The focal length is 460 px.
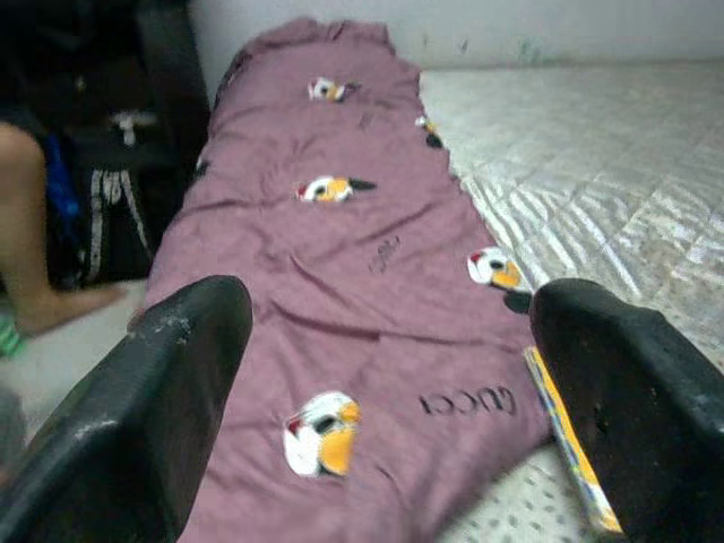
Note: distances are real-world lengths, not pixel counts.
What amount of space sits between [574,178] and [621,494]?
85.4 cm

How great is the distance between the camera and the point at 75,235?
1148 mm

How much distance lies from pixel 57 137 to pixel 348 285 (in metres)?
0.907

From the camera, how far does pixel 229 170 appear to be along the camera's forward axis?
2.759 feet

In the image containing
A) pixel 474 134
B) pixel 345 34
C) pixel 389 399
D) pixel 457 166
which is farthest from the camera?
pixel 345 34

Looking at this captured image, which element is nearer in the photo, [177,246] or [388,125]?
[177,246]

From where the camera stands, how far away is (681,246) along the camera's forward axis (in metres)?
0.665

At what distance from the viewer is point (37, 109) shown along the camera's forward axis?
102.3cm

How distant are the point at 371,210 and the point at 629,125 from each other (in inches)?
27.12

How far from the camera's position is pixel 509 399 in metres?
0.409

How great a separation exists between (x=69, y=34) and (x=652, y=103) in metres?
1.317

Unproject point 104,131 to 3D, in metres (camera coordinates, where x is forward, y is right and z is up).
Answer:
(1.070, -0.610, 0.325)

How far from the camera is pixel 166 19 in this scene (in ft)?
3.407

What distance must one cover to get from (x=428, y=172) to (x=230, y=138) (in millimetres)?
427

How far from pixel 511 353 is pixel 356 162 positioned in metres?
0.501

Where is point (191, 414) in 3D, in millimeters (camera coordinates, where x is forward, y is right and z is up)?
(72, -27, -23)

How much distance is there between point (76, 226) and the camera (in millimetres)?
1143

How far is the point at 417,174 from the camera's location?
804 millimetres

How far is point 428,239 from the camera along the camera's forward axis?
650mm

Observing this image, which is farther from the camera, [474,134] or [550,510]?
[474,134]

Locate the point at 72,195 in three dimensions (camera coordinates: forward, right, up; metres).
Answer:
(1.124, -0.719, 0.185)

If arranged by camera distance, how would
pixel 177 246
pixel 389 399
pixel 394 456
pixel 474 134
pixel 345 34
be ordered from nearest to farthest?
pixel 394 456
pixel 389 399
pixel 177 246
pixel 474 134
pixel 345 34

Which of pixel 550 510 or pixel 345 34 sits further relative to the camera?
pixel 345 34
